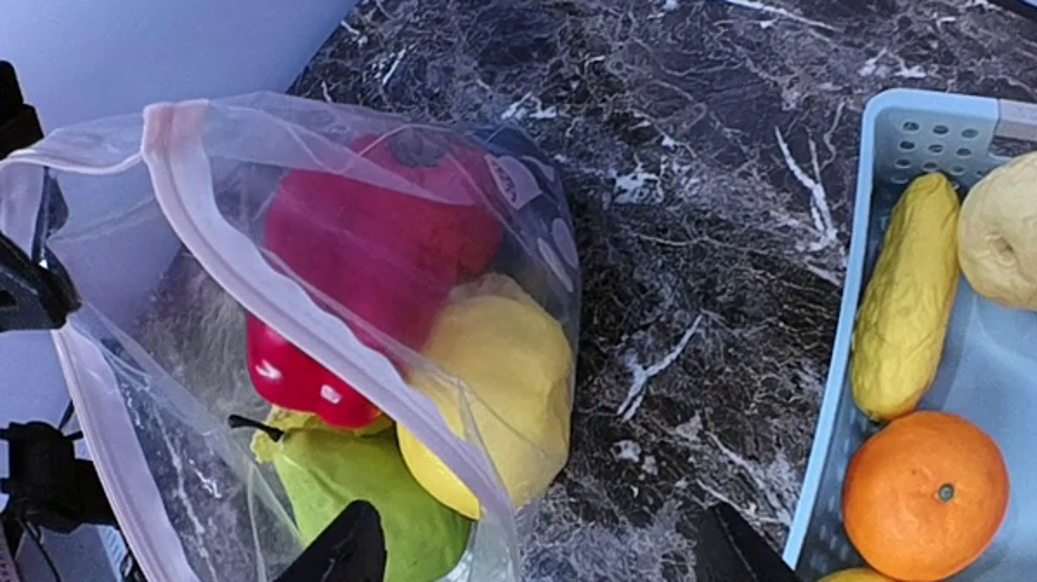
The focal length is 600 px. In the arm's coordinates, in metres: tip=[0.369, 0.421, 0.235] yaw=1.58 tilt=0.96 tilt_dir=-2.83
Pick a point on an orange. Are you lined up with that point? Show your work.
Orange: at (926, 484)
Going straight down, the gripper lands at: (709, 505)
Gap right in the picture ≈ 0.097 m
Gap up in the picture ≈ -0.002 m
Picture right, in the arm's axes = (cos(yaw), sin(yaw)) = (cos(1.58), sin(1.58)) = (-0.009, 1.000)
Picture up, in the arm's axes = (-sin(yaw), cos(yaw)) = (-1.000, -0.009)
Move = gap right * picture right + gap up * picture up = 0.097 * (-0.009, 1.000) + (-0.002) * (-1.000, -0.009) = (0.001, 0.097) m
New position = tip + move = (0.369, 0.421) + (0.001, 0.097) = (0.370, 0.518) m
Distance to move = sqrt(0.001^2 + 0.097^2) = 0.097 m
Lined up (within 0.02 m)? 0.097 >= 0.02, so no
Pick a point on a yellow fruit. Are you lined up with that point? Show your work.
Yellow fruit: at (907, 302)
Going straight down, the gripper lands at: (709, 505)
Gap right in the picture ≈ 0.105 m
Gap up in the picture ≈ 0.077 m
Picture right, in the arm's axes = (cos(yaw), sin(yaw)) = (cos(1.58), sin(1.58)) = (-0.009, 1.000)
Picture up, in the arm's axes = (-sin(yaw), cos(yaw)) = (-1.000, -0.009)
Move = gap right * picture right + gap up * picture up = 0.105 * (-0.009, 1.000) + 0.077 * (-1.000, -0.009) = (-0.078, 0.104) m
New position = tip + move = (0.369, 0.421) + (-0.078, 0.104) = (0.291, 0.525) m
Distance to move = sqrt((-0.078)^2 + 0.104^2) = 0.130 m
Lined up (within 0.02 m)? 0.130 >= 0.02, so no
